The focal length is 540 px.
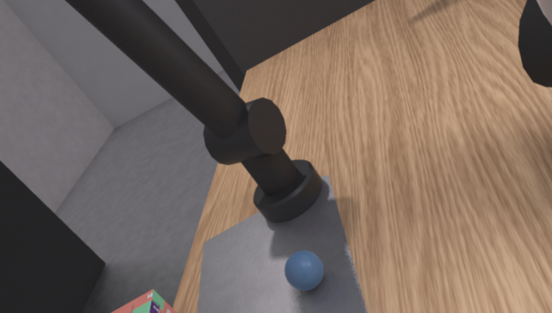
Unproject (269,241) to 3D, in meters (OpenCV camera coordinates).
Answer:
(-0.008, 0.112, 0.710)

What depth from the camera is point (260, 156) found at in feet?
2.25

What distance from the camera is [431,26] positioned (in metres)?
0.94

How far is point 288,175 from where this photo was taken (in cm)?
71.4

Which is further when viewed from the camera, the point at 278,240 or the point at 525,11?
the point at 278,240

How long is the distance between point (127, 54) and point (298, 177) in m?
0.27

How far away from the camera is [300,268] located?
0.57 m

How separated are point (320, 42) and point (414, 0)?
0.727 feet

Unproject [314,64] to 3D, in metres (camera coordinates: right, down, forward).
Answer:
(0.079, -0.190, 1.116)

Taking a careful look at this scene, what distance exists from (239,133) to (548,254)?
1.180 feet

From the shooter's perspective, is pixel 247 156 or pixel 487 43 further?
pixel 487 43

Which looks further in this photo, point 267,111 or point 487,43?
point 487,43

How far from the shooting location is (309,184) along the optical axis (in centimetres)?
71.0

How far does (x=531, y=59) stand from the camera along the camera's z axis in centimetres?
45.2

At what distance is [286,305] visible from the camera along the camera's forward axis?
23.48 inches

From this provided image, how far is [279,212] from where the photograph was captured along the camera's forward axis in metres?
0.71

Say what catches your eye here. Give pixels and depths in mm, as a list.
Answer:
- ball [304,270]: 571 mm

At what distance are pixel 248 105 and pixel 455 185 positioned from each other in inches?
10.28
